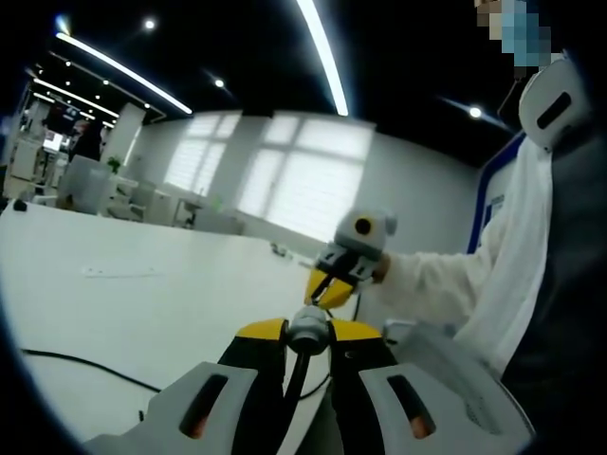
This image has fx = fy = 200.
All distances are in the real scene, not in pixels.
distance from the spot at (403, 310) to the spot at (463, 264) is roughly 14 centimetres
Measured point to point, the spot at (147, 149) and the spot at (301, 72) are 453 centimetres apart.
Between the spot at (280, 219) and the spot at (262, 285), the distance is 186 centimetres.
